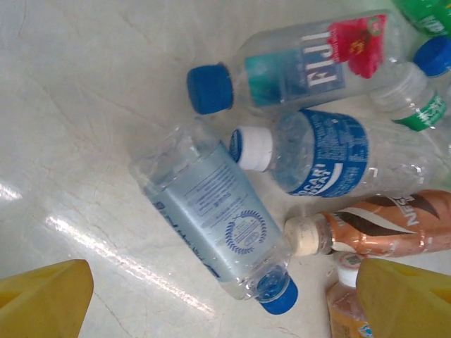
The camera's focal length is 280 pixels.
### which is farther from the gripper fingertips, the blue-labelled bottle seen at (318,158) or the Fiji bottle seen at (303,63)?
the Fiji bottle

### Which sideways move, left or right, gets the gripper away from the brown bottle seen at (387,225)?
left

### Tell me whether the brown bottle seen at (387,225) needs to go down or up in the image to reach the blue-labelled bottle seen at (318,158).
up

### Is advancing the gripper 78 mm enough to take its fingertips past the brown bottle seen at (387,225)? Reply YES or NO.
NO

